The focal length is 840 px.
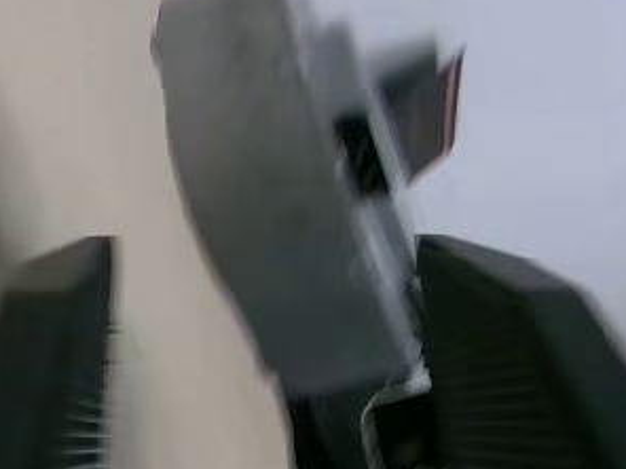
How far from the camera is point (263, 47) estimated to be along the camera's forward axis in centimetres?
10.8

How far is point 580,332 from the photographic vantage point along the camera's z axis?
7.9cm

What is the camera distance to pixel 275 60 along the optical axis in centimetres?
10.7

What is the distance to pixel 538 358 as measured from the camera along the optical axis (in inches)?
3.01

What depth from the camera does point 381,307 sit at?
11.6 centimetres

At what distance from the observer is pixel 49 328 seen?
7.5cm

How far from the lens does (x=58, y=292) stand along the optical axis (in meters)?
0.080

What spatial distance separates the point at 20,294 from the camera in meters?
0.080
